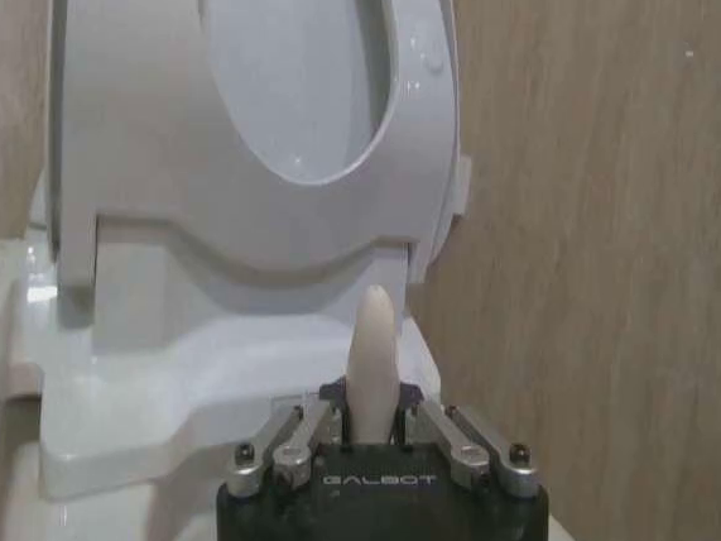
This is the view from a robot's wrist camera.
1. Give me the range from the camera to the spot at (232, 424). Roughly is fine.
It's 31 centimetres away.
2. Guess how far the spot at (202, 115) is from the lens. Roughly is fine.
31 centimetres.
3. Range to the spot at (280, 449)? Roughly is fine.
13 centimetres.
